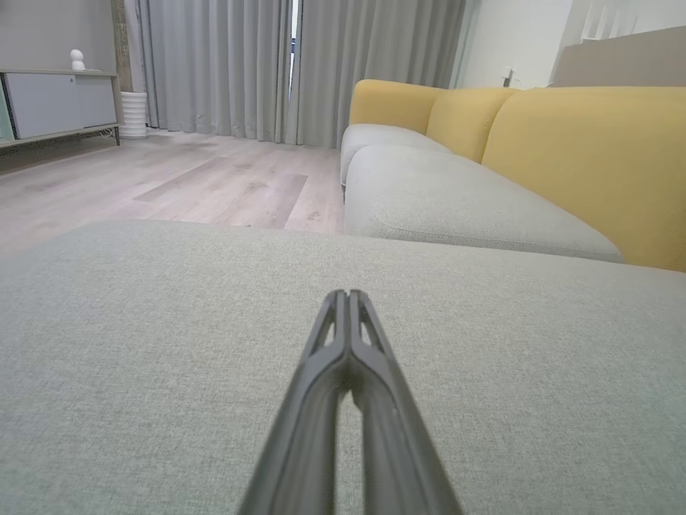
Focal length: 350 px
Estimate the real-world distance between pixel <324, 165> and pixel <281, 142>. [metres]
About 1.017 metres.

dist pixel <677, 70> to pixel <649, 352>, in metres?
About 1.218 metres.

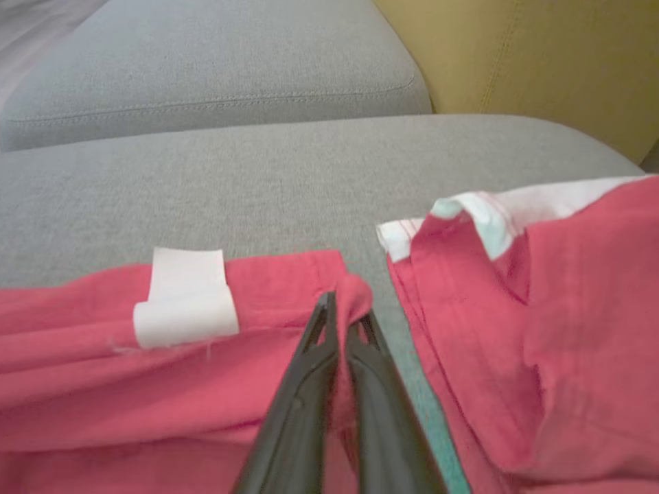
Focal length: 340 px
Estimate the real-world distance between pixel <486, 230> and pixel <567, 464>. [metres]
About 0.080 metres.

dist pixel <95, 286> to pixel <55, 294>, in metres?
About 0.014 metres.

